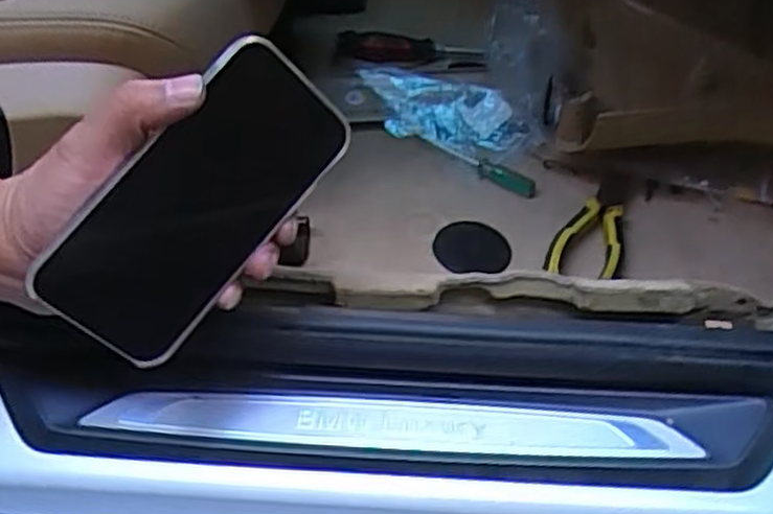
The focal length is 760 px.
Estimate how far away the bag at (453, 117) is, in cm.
71.0
